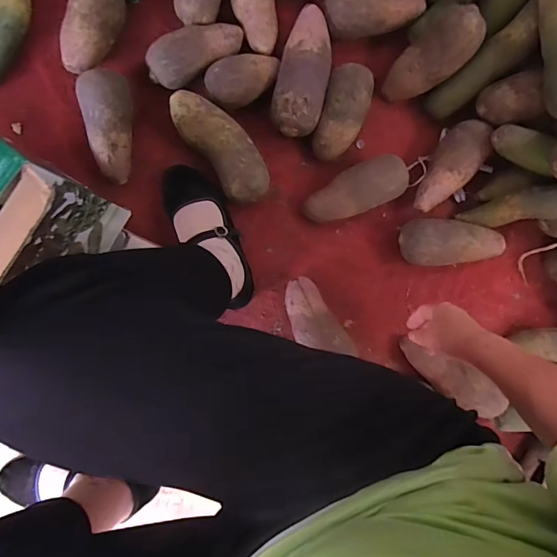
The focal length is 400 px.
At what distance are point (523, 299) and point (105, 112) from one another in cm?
73.6

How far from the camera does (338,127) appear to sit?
2.004ft

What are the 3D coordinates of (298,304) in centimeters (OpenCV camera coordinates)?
(2.9, 3.8, 61.2)

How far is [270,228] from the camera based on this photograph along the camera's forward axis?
0.648m

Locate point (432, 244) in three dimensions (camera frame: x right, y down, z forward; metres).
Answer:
(0.231, -0.052, 0.614)

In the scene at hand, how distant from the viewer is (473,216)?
68.0 cm

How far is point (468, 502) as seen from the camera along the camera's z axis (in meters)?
0.272

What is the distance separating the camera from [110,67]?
61.6 centimetres

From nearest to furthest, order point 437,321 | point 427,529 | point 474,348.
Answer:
point 427,529
point 474,348
point 437,321

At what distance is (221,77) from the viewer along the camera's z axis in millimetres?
577

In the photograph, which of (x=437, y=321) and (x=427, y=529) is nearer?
(x=427, y=529)

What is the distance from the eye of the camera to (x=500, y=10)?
59.3 cm

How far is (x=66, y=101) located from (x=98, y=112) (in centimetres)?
10.2

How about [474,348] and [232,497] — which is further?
[474,348]

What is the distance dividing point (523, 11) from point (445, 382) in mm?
559

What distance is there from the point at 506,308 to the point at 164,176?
609 mm

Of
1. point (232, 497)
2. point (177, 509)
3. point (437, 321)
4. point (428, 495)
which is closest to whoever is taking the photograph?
point (428, 495)

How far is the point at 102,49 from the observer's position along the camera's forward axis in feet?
1.916

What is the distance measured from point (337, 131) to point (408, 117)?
141mm

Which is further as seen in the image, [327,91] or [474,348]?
[327,91]

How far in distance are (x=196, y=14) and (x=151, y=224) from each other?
332 mm

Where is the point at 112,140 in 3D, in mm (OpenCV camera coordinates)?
(-247, -206, 575)

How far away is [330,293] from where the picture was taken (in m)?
0.682
